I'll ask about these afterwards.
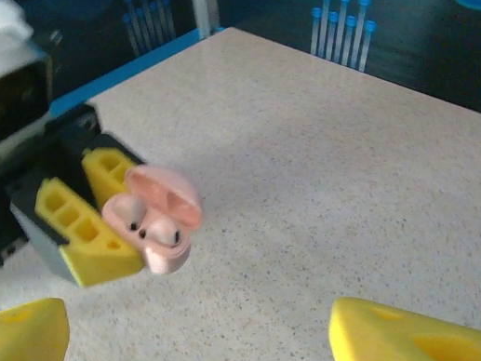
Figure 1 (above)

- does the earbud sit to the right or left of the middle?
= left
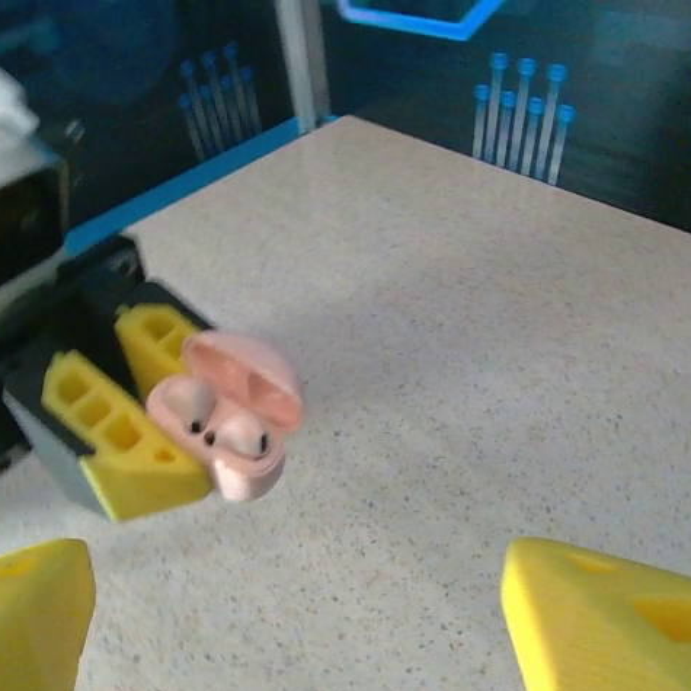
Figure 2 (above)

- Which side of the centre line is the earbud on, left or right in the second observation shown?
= left
